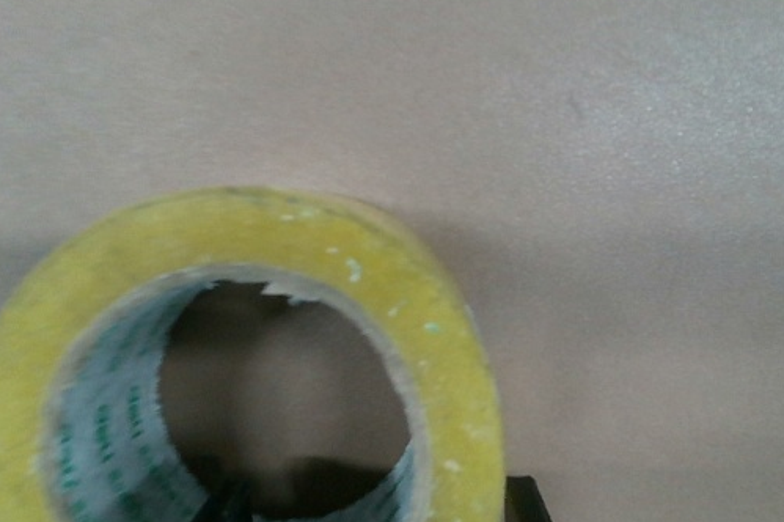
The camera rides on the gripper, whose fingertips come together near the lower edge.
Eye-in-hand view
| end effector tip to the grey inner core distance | 6.2 cm. |
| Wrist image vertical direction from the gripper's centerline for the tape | Up. |
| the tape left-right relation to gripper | Left. |
